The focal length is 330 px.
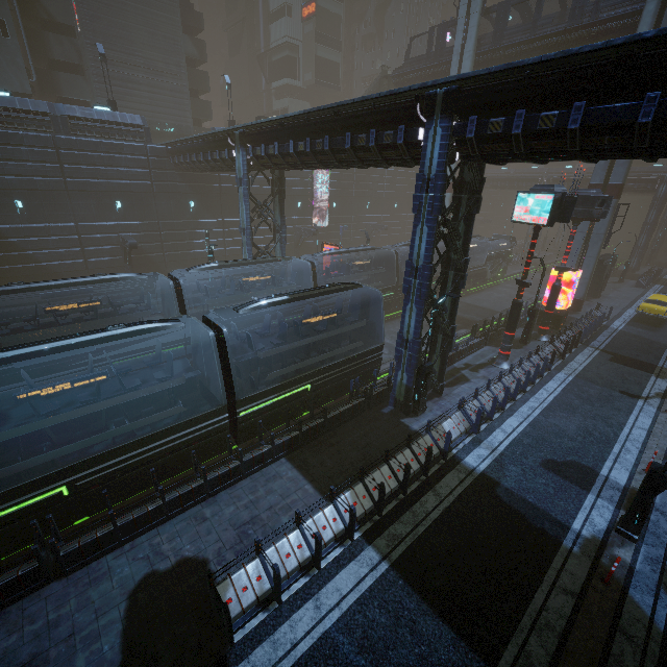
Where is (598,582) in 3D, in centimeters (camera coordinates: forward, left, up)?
(862, -686, -643)

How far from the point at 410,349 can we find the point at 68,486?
11.9m

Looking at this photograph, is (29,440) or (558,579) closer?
(558,579)

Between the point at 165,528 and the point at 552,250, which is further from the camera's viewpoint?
the point at 552,250

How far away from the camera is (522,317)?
25094 millimetres

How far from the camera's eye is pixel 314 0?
48344 millimetres

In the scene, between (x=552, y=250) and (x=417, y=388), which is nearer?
(x=417, y=388)

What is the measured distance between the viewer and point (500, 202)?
7088 cm

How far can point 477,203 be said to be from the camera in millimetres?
12812

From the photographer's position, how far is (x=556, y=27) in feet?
86.6

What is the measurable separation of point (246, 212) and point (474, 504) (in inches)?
769

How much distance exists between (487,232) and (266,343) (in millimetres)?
70927

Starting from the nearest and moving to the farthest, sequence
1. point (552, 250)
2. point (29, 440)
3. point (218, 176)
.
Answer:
point (29, 440) < point (218, 176) < point (552, 250)

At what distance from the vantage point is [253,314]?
2169cm

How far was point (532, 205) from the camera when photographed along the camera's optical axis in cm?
1616

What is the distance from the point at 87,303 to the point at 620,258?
7591cm

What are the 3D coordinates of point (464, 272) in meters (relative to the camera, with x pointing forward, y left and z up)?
(13.84, -5.43, 2.53)

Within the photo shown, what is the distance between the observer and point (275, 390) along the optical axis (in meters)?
13.0

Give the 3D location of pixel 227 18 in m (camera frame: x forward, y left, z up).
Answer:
(60.31, 19.13, 57.01)

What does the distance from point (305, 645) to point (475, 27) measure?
4261cm

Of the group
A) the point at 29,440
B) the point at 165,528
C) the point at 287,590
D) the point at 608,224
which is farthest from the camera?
the point at 608,224

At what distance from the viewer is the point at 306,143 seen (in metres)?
15.2

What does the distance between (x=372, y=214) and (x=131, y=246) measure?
31.9m
